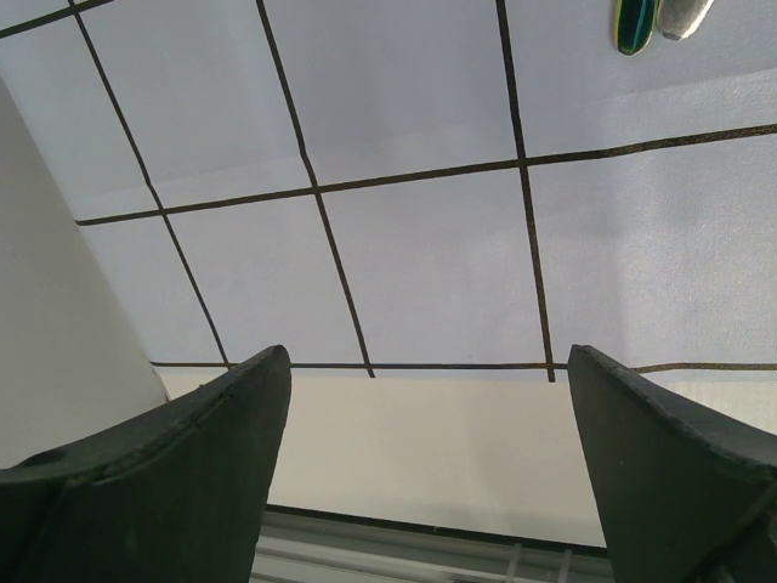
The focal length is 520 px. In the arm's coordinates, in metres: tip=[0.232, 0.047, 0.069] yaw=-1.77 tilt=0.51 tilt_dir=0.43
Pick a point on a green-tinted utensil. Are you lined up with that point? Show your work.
Green-tinted utensil: pixel (634, 30)
Going straight down, the gripper lands at: (480, 270)
Offset right in the image: about 0.042 m
Offset up in the image: about 0.083 m
Image right, in the arm's axes = (cos(yaw), sin(yaw)) = (cos(-1.77), sin(-1.77)) = (-0.198, -0.980)
Image up, in the arm's axes = (-sin(yaw), cos(yaw)) = (0.980, -0.198)
Move = offset right * image right + offset up * image up = 0.042 * (-0.198, -0.980) + 0.083 * (0.980, -0.198) = (0.073, -0.058) m
Target = tip + move = (0.232, 0.047) + (0.073, -0.058) = (0.305, -0.011) m
Length of the move = sqrt(0.073^2 + (-0.058)^2) = 0.093 m
Lined up (within 0.02 m)? 0.093 >= 0.02, so no
